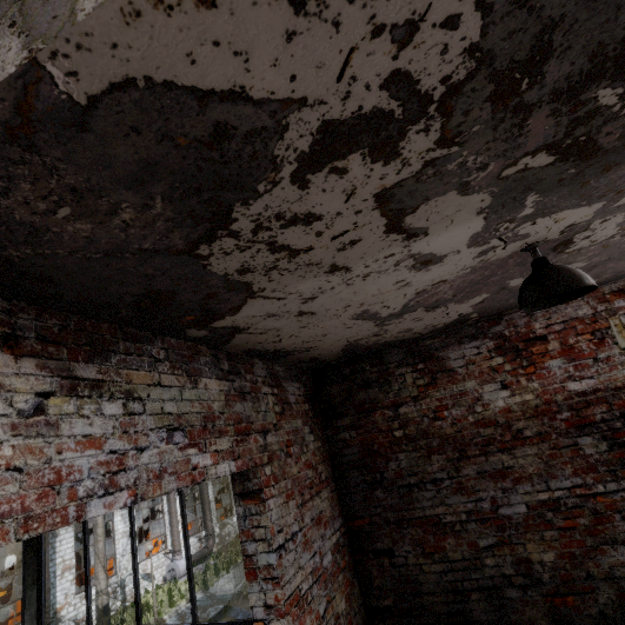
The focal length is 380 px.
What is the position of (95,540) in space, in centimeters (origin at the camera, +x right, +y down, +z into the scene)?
(-754, 792, 1262)

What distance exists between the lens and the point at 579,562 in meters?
3.97

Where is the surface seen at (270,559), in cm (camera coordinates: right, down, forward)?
(-35, 199, 301)

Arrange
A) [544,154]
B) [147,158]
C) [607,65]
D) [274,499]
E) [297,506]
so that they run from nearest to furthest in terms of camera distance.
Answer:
[147,158] → [607,65] → [544,154] → [274,499] → [297,506]

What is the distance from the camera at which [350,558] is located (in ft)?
14.8

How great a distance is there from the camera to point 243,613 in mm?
17447

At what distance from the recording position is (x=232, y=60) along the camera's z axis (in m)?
0.88

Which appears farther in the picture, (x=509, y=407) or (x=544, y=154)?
(x=509, y=407)

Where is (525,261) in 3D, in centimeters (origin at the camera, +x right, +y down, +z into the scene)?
(157, -38, 290)

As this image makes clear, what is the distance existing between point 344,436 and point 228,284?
3575 mm

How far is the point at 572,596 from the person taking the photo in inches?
155

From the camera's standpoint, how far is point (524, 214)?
6.90 ft

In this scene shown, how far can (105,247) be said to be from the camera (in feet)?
4.75

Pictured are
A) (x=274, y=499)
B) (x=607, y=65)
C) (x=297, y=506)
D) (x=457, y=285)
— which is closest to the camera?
(x=607, y=65)

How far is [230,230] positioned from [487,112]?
1.01m

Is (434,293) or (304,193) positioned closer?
(304,193)

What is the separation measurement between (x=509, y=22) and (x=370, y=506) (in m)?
4.88

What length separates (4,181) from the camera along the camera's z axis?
3.39ft

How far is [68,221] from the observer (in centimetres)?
126

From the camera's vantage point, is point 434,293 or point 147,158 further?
point 434,293

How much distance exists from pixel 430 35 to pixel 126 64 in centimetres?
74

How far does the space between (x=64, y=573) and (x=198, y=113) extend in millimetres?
26423

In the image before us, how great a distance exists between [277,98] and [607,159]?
1598mm
